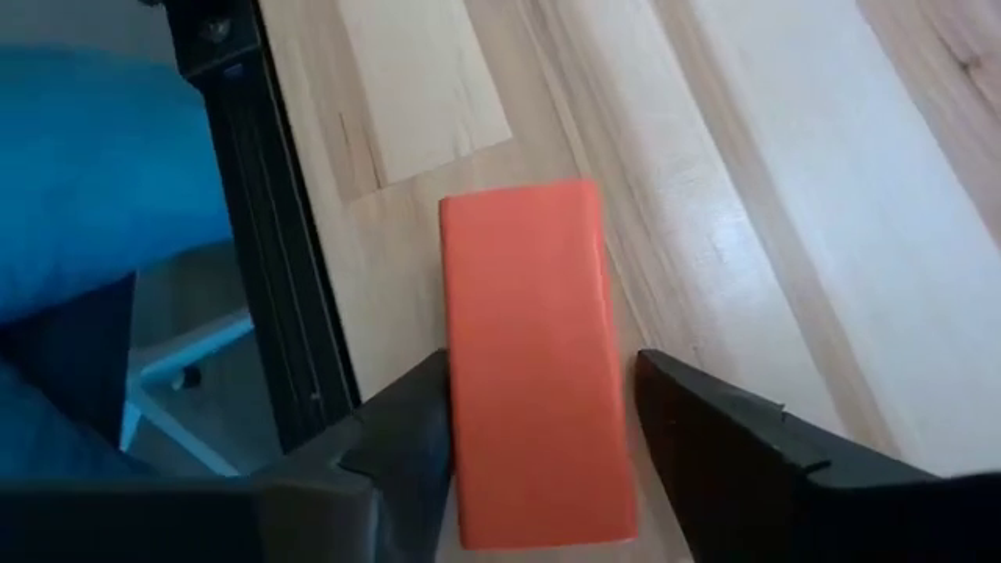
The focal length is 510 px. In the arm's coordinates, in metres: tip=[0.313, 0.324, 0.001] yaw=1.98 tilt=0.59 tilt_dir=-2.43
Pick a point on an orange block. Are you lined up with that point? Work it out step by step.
Orange block: at (543, 468)
Spot straight below the gripper: (555, 369)
Gap right in the picture ~ 0.000 m
Gap up in the picture ~ -0.017 m
Picture right, in the arm's axes = (cos(yaw), sin(yaw)) = (cos(1.98), sin(1.98)) = (-0.398, 0.917)
Picture up, in the arm's axes = (-sin(yaw), cos(yaw)) = (-0.917, -0.398)
Move = gap right * picture right + gap up * picture up = 0.000 * (-0.398, 0.917) + (-0.017) * (-0.917, -0.398) = (0.016, 0.007) m
Target = tip + move = (0.313, 0.324) + (0.016, 0.007) = (0.329, 0.331) m
Length of the move = sqrt(0.016**2 + 0.007**2) = 0.017 m
Lined up (within 0.02 m)? 0.017 < 0.02, so yes
